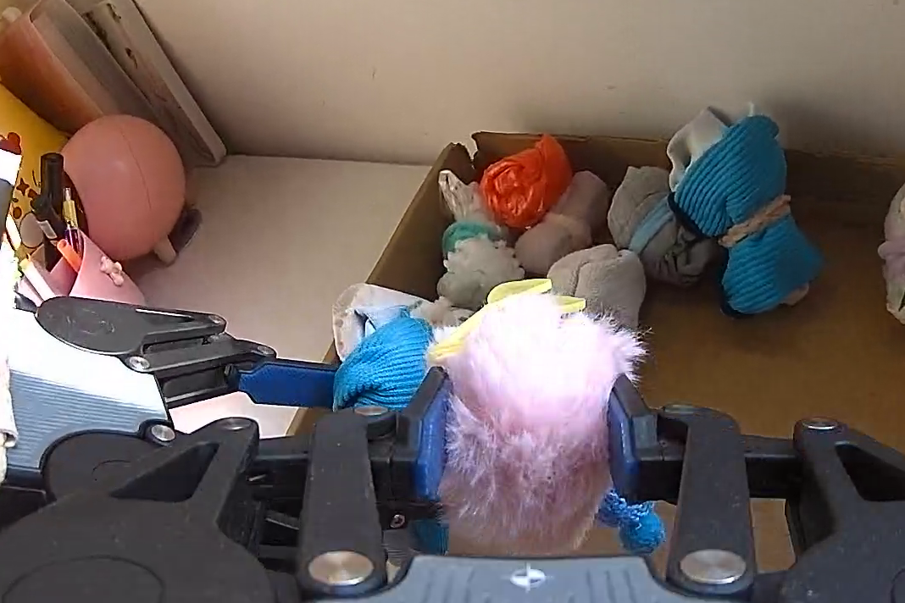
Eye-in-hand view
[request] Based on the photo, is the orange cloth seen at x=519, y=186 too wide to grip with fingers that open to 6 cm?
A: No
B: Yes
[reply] A
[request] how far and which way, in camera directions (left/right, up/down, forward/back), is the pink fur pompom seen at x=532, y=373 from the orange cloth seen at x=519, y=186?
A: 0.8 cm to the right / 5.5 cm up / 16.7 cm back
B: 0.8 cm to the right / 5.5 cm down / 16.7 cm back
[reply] B
